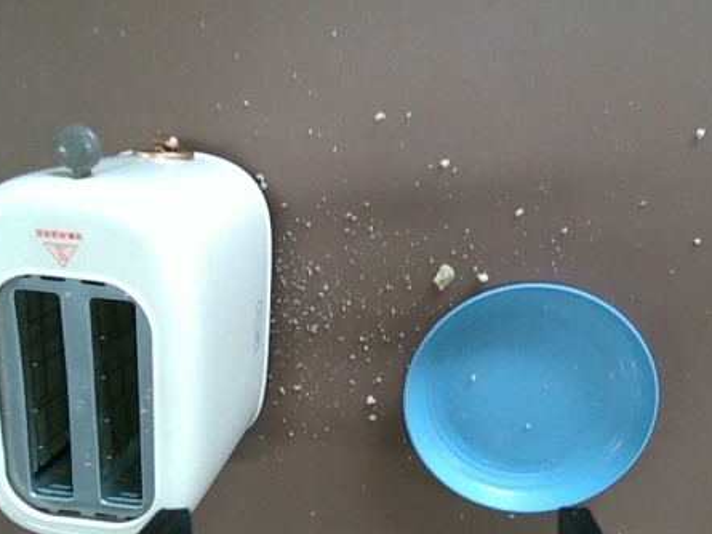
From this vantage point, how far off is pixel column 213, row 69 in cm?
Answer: 46.2
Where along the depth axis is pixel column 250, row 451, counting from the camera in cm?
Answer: 54.0
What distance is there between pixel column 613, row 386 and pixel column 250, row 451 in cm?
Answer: 31.0
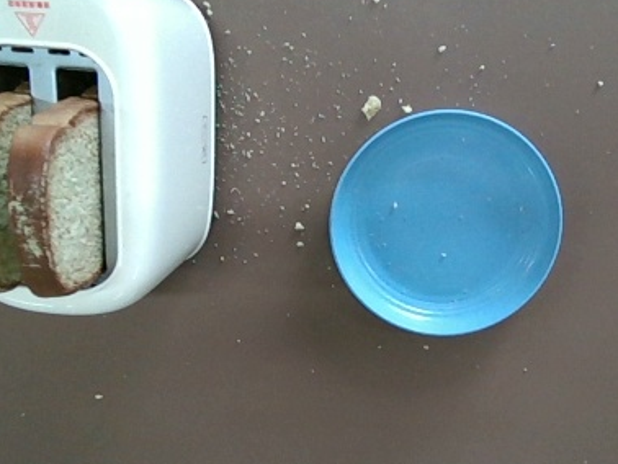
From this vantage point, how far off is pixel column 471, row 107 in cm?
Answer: 52.9
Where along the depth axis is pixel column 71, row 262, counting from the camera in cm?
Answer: 37.6
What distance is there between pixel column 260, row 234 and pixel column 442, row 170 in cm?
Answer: 17.0
